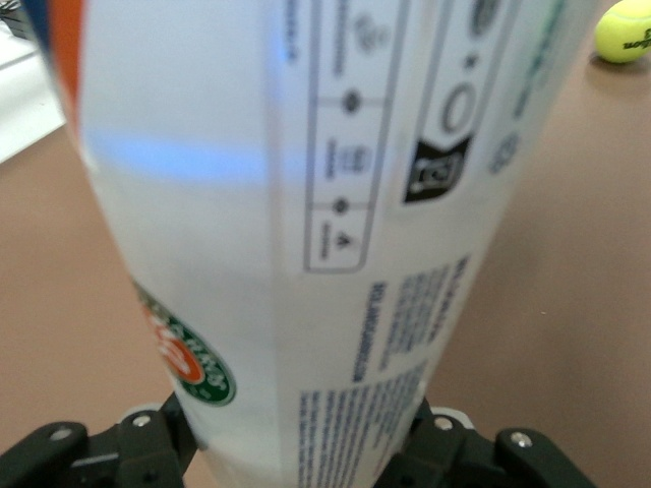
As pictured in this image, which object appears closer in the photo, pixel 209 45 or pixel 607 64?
pixel 209 45

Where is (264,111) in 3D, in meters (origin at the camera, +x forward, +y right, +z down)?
(0.046, -0.007, -0.016)

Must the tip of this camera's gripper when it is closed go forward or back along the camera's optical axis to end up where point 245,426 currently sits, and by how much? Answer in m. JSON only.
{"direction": "back", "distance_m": 0.079}

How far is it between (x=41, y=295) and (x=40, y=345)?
0.045 m

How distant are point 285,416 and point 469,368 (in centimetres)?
19.7

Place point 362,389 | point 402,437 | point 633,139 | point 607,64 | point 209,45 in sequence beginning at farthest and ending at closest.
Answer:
point 607,64 > point 633,139 > point 402,437 > point 362,389 > point 209,45

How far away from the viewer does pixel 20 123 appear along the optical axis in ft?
1.489

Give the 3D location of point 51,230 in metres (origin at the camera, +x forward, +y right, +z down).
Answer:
(0.340, -0.242, -0.016)

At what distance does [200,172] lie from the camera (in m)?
0.051

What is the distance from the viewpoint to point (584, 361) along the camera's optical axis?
0.799 ft

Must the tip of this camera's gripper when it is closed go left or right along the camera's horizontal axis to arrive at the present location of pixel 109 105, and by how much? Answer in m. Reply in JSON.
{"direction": "left", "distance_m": 0.017}

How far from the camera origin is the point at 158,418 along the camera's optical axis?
11.5 centimetres

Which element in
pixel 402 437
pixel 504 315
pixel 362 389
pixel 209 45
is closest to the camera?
pixel 209 45

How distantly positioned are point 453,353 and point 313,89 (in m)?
0.239

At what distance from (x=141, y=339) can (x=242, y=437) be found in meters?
0.210

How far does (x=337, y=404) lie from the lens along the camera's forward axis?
77mm

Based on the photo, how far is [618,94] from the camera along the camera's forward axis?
0.431m

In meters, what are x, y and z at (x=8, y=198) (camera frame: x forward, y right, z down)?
(0.370, -0.303, -0.047)

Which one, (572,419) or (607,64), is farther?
(607,64)

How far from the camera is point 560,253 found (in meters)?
0.298

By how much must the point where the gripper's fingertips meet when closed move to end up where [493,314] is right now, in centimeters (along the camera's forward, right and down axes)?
(10.4, 12.3, -1.7)

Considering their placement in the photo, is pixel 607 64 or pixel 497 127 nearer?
pixel 497 127

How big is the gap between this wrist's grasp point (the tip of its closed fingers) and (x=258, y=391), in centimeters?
9.6

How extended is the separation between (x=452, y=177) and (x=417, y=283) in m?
0.019

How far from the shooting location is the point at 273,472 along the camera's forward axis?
0.097 m

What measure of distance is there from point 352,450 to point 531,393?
18.5cm

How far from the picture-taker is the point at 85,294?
29.5cm
